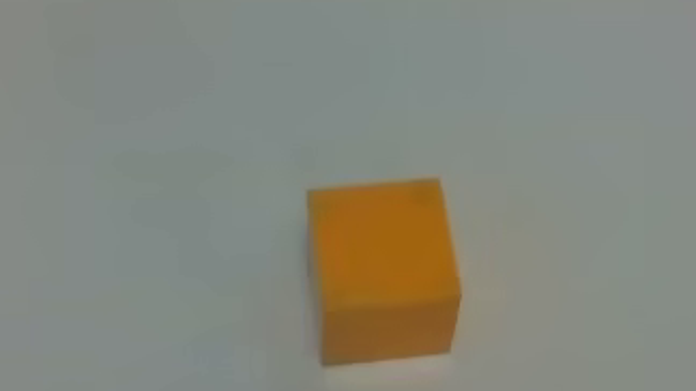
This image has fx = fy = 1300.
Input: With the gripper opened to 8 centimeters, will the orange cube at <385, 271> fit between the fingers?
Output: yes
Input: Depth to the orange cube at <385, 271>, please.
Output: ~36.0 centimeters
